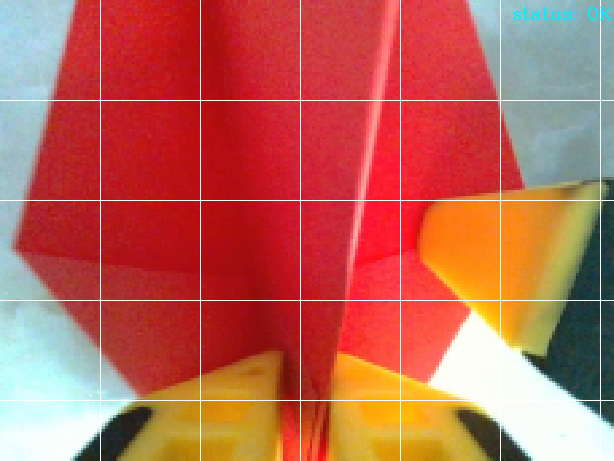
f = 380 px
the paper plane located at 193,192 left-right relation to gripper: left
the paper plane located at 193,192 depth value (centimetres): 9.4
